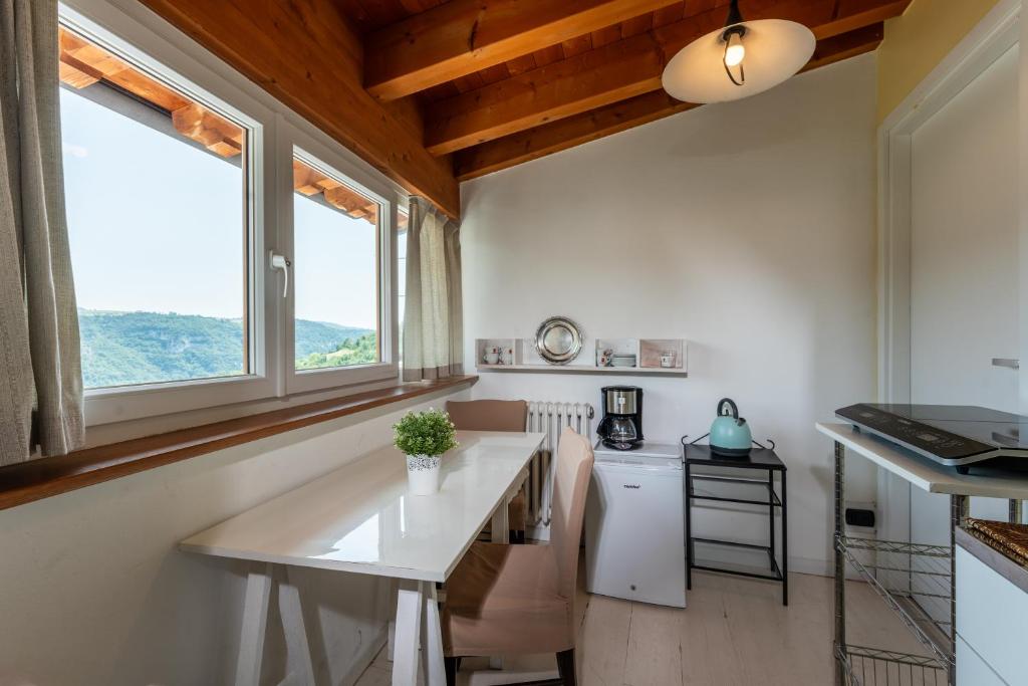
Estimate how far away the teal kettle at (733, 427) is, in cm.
211.7
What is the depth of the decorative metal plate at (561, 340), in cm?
262.9
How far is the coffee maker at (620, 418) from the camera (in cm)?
236.3
